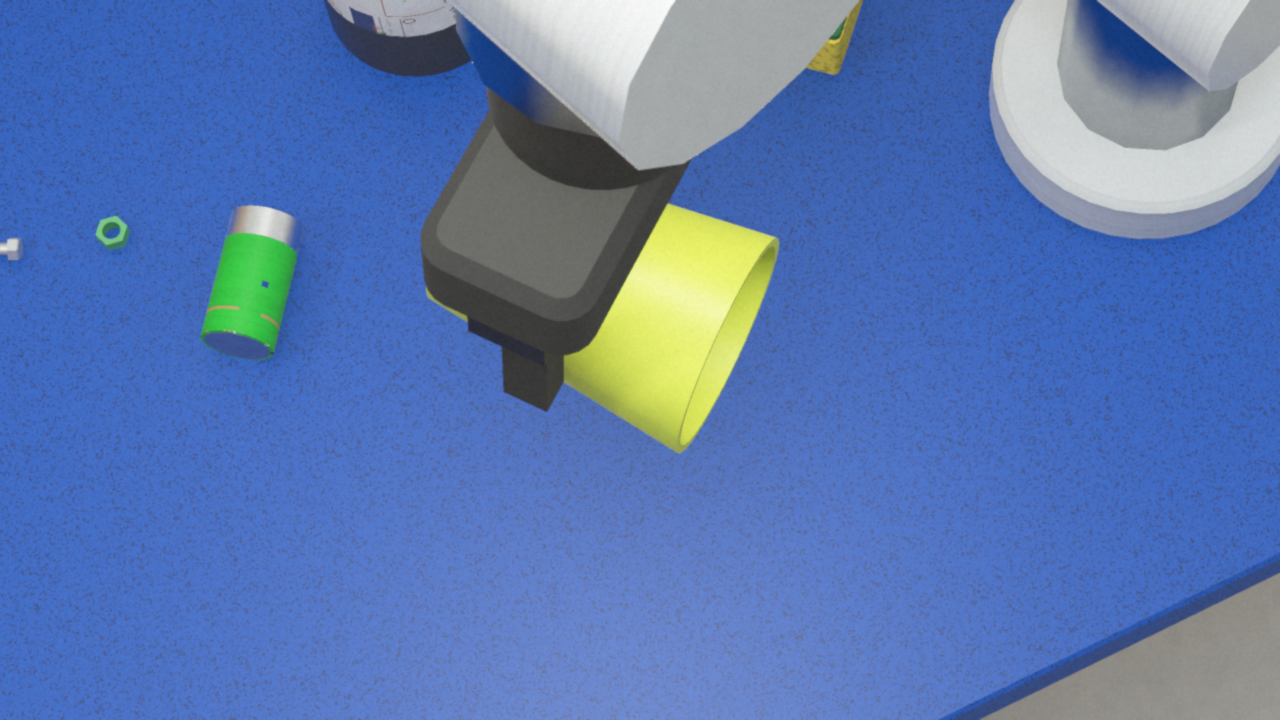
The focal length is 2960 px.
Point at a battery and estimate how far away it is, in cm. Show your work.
Pixel: (252, 282)
Edges: (234, 356), (271, 208)
Apparent size = sqrt((271 - 234)**2 + (356 - 208)**2) = 153 px
Physical size ~ 6.8 cm
Distance from the camera = focal length * physical size / apparent size = 2960 * 6.8 / 153 = 131.6 cm
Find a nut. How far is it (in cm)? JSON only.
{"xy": [109, 225], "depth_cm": 134.3}
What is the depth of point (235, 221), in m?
1.312
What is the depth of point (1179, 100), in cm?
124.9
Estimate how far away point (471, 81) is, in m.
1.364
